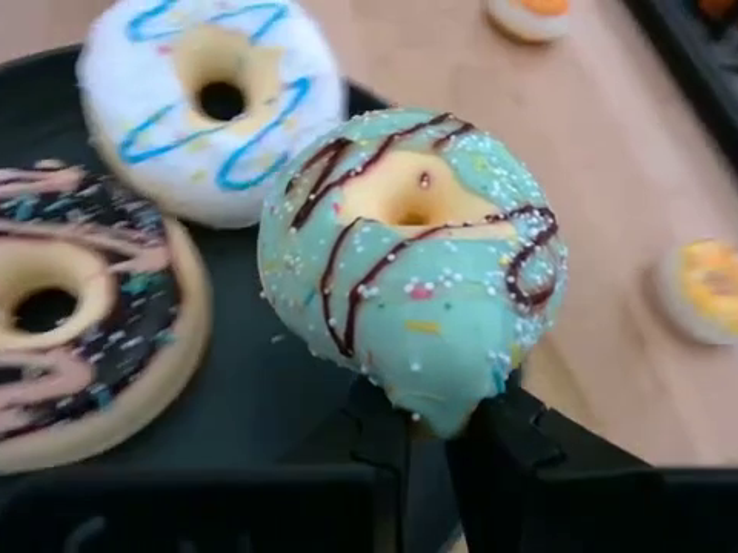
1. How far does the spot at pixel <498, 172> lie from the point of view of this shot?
The camera is 0.095 metres from the spot at pixel <498, 172>.
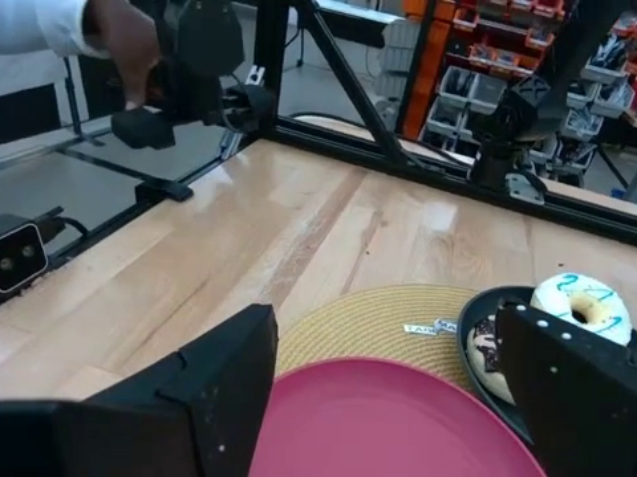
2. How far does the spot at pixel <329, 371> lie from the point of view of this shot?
The camera is 0.291 metres from the spot at pixel <329, 371>.
